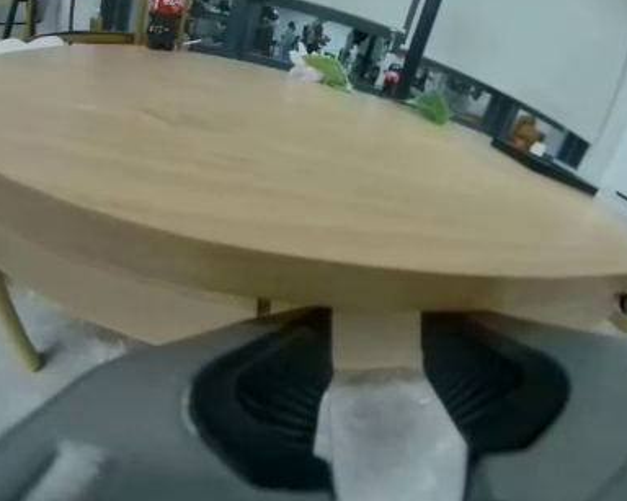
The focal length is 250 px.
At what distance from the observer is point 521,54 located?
714mm

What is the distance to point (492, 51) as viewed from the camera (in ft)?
2.440

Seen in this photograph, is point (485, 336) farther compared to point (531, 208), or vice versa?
point (531, 208)

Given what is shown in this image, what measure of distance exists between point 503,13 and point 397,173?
1.470 metres

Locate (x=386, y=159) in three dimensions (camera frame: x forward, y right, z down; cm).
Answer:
(10.7, 3.4, -4.3)

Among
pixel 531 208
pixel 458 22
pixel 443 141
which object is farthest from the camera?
pixel 458 22

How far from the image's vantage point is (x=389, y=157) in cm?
11.0

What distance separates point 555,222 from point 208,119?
0.594ft

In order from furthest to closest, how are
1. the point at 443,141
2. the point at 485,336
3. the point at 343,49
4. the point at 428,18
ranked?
1. the point at 343,49
2. the point at 428,18
3. the point at 443,141
4. the point at 485,336

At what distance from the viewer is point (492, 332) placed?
0.063 m

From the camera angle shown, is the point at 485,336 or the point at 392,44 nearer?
the point at 485,336

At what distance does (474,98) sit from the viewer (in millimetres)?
1060

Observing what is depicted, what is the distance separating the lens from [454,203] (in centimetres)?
8.4

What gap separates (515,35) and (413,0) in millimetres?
593

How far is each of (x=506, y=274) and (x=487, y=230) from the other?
0.072ft

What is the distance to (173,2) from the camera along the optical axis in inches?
10.11

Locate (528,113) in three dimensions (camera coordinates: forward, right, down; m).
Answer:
(1.041, 1.387, -0.824)

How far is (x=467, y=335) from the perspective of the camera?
0.068 metres

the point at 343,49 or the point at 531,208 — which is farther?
the point at 343,49

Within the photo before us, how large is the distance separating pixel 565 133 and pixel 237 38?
2.397 meters

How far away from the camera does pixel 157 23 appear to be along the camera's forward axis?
0.275 metres

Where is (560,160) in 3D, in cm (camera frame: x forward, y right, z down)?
(126.9, 196.8, -60.0)

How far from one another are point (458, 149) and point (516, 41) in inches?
54.58
